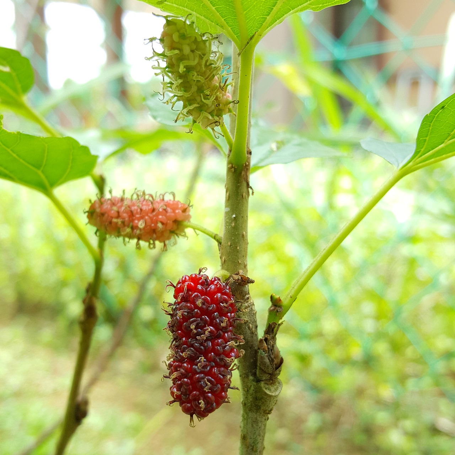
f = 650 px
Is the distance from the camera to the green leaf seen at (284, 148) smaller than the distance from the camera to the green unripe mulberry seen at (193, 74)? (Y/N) N.
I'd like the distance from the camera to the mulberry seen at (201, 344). 4.4 inches.
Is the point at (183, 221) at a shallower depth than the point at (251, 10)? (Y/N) N.
